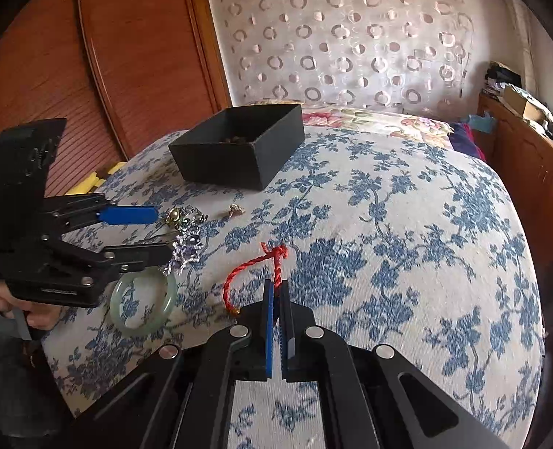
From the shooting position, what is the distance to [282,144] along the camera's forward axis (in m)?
0.247

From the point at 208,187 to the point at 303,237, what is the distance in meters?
0.143

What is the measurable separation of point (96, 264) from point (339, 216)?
7.49 inches

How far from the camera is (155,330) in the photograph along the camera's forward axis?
13.9cm

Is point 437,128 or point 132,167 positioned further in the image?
point 437,128

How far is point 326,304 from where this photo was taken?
13.8cm

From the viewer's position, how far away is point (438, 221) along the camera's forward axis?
16.7cm

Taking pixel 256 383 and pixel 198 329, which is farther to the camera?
pixel 198 329

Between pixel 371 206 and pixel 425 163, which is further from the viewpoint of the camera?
pixel 425 163

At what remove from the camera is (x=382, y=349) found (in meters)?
0.065

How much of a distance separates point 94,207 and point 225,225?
13.2 centimetres

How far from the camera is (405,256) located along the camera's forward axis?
0.494ft

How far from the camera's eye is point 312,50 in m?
1.557

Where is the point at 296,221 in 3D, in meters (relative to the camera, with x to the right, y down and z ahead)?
(0.017, -0.002, 0.196)

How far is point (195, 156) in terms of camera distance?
239mm

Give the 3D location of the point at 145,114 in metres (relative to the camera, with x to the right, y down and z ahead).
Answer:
(-0.638, -0.545, 0.866)

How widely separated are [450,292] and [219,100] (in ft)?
5.223

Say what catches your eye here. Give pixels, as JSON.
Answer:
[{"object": "knot", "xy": [275, 254]}]
